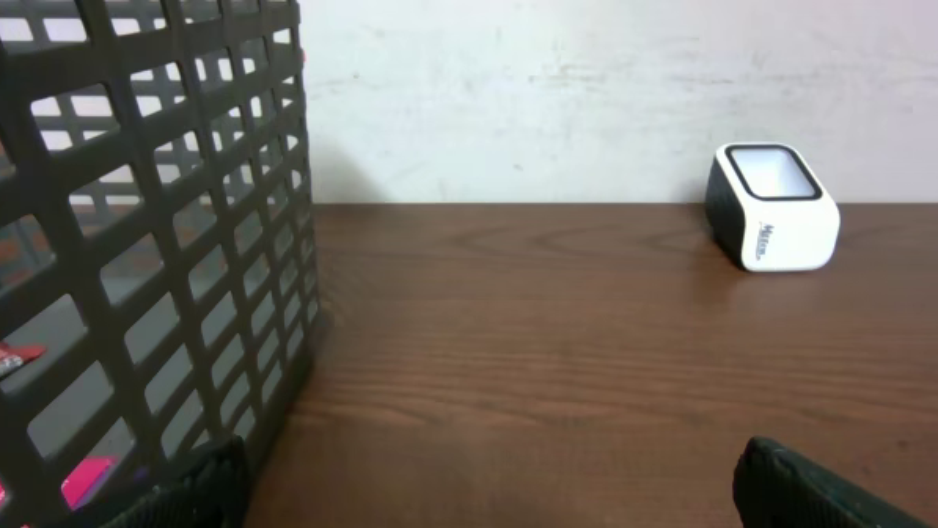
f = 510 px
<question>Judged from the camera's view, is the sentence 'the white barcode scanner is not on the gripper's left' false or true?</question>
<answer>True</answer>
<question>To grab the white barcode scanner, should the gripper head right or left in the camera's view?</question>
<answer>Right</answer>
